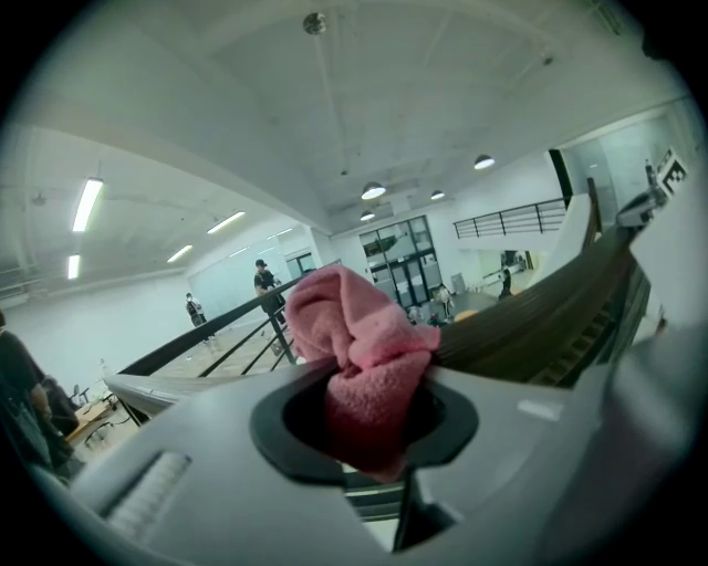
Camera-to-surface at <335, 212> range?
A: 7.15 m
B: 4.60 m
A
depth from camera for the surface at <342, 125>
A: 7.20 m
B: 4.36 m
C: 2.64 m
C
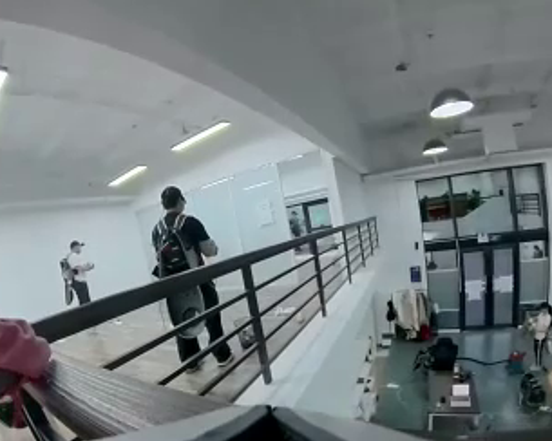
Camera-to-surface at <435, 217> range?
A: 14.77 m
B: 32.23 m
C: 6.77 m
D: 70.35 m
C
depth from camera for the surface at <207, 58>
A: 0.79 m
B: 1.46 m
B
